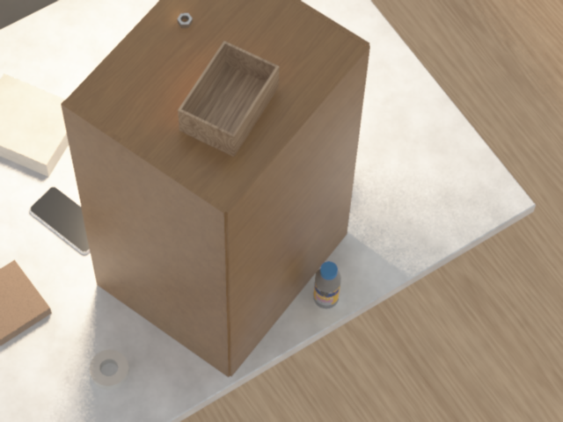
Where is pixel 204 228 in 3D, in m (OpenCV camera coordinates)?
(-0.112, 0.025, 2.313)

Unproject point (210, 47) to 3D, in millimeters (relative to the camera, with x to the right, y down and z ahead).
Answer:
(-104, -242, 2353)

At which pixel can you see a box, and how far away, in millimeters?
(31, 126), 2948 millimeters

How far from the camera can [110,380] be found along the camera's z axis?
2748 mm

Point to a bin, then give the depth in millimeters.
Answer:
(229, 98), 2308 millimeters

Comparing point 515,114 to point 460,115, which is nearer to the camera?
point 460,115

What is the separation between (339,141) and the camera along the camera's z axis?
251.4 centimetres

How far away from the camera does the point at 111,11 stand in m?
3.124

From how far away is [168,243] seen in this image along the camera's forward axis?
245.9cm

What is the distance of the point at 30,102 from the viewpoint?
297.2cm

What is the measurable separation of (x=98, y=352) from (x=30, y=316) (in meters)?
0.140

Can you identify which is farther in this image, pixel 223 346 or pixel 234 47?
pixel 223 346

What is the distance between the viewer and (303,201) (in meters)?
2.527

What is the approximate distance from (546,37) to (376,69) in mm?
980

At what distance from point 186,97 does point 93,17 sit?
92.9 centimetres

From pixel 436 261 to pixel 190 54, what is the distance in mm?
754

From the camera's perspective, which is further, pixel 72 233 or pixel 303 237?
pixel 72 233

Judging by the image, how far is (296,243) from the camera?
8.654 feet

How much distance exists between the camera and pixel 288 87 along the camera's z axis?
7.621 feet
